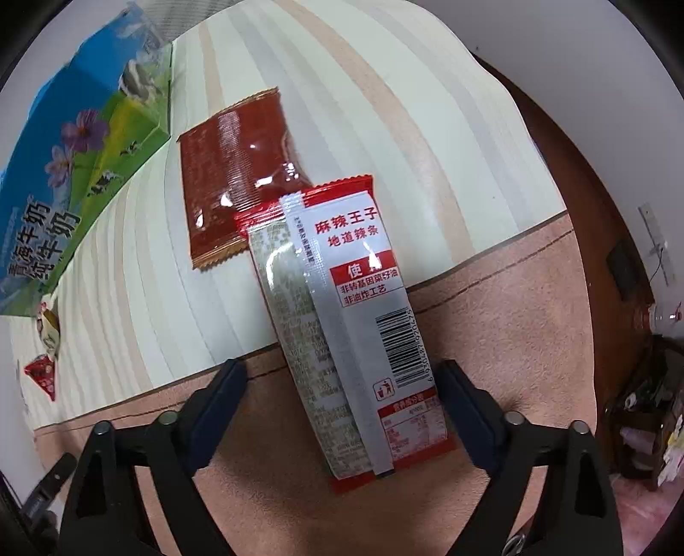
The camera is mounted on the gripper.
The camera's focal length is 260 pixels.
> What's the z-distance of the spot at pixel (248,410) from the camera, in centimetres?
11.0
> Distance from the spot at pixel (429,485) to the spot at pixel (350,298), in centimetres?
10.0
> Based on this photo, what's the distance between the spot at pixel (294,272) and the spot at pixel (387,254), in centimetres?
3.6
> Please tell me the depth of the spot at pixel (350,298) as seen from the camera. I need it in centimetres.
9.7
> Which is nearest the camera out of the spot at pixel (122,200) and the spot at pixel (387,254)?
spot at pixel (387,254)
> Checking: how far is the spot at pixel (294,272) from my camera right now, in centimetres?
9.9
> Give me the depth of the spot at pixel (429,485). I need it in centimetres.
9.7
